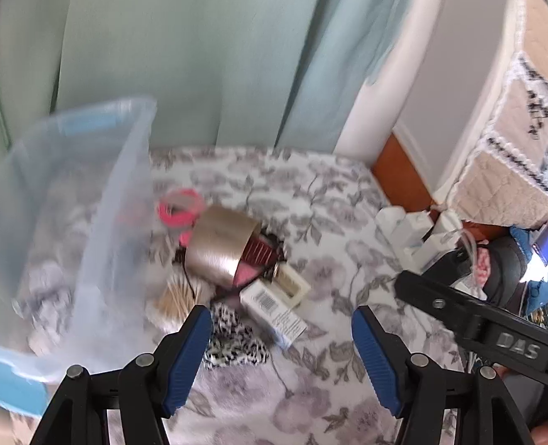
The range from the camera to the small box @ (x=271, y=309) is 24 centimetres.
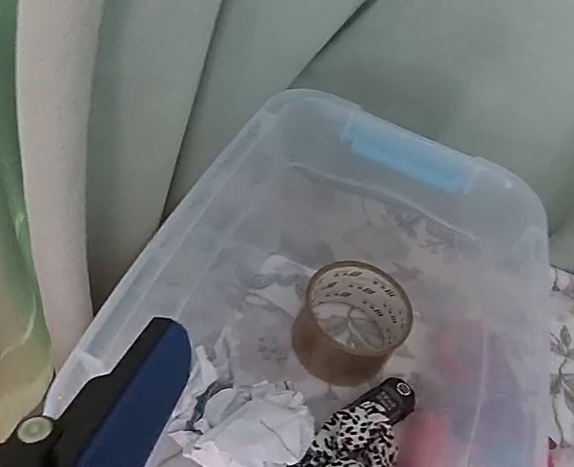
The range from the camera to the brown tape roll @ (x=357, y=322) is 43 centimetres.
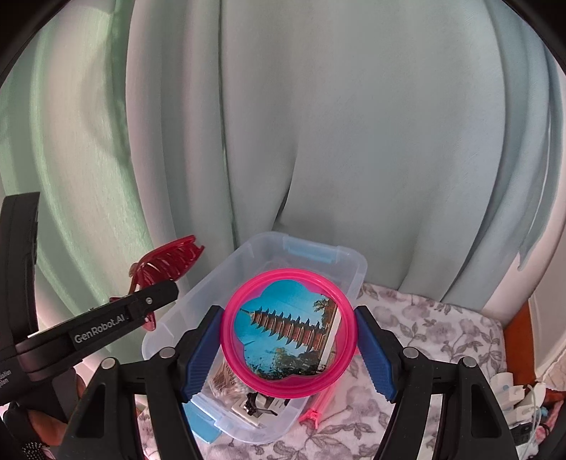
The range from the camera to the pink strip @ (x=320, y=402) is 24 centimetres.
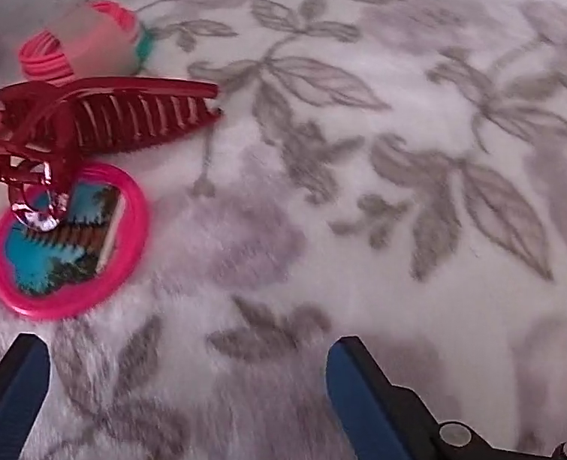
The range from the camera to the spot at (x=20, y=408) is 8 centimetres.
